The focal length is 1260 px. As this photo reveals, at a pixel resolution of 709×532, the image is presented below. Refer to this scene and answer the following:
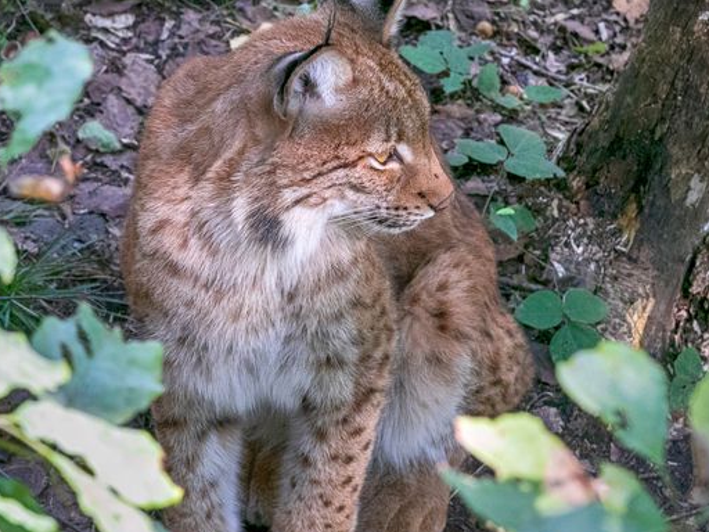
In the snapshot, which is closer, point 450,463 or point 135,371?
point 135,371

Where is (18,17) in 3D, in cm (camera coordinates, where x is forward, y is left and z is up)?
(553, 148, 109)

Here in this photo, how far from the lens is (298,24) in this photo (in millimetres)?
3868

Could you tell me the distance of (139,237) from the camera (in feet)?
11.9

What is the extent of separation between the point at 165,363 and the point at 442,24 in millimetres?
3205

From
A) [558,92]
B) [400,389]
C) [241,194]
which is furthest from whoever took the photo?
[558,92]

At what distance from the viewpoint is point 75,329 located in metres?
1.49

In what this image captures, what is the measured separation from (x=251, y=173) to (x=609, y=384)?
2.24 meters

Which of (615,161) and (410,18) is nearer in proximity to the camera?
(615,161)

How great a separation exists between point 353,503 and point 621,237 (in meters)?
1.57

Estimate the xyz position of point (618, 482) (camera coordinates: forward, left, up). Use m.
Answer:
(1.26, -0.26, -0.21)

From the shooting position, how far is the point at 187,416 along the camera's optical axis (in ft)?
12.4

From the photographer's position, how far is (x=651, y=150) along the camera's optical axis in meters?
4.63

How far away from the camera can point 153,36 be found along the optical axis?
19.2ft

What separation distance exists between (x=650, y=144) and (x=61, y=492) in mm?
2399

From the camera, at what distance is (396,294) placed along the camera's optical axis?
4.15 meters

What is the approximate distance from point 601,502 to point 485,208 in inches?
154

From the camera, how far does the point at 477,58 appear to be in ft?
20.4

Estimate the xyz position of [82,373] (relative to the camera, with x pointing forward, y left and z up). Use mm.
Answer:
(1398, 304, -120)

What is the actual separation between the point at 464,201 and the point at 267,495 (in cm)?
128

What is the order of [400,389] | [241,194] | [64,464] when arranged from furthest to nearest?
[400,389] → [241,194] → [64,464]

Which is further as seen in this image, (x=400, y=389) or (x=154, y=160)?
(x=400, y=389)

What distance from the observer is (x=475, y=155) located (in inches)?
204
